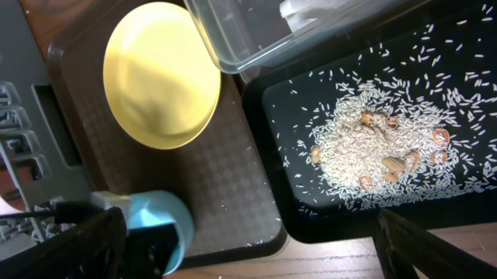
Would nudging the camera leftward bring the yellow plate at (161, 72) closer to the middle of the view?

yes

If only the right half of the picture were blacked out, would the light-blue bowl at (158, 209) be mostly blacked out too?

no

